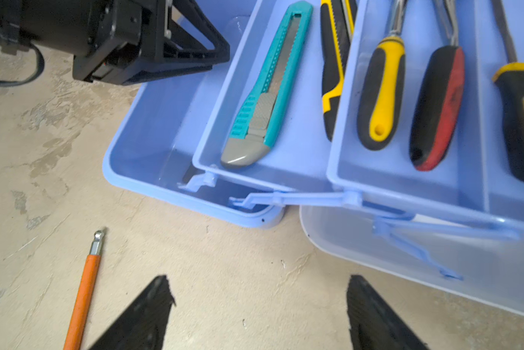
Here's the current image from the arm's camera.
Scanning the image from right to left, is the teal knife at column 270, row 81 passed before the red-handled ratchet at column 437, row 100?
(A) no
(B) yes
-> A
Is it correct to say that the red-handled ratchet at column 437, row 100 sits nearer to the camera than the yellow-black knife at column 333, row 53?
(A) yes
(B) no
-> A
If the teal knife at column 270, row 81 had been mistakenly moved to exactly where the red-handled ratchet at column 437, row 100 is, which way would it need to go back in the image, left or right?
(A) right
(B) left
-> B
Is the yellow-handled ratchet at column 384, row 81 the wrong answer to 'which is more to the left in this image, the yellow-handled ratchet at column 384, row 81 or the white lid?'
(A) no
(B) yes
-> A
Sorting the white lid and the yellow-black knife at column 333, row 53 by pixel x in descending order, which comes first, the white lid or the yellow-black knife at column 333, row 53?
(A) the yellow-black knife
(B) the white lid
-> B
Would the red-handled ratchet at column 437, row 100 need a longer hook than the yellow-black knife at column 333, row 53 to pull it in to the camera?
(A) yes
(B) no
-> B
